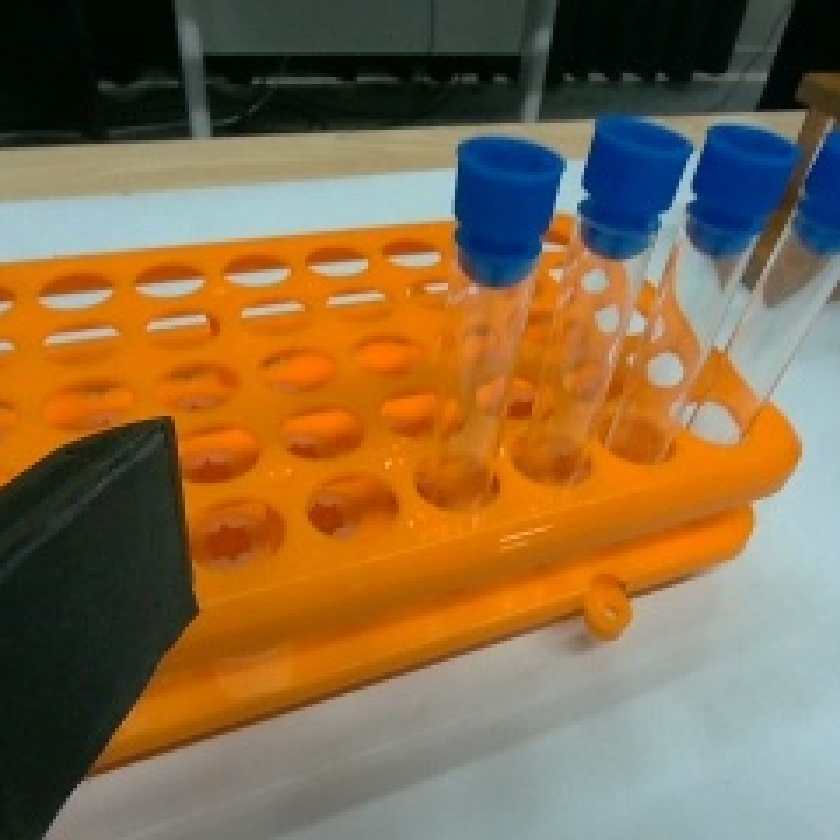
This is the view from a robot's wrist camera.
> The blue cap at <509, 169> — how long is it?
23 mm.
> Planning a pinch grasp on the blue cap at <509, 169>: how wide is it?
14 mm.
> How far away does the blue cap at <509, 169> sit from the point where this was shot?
117 mm.
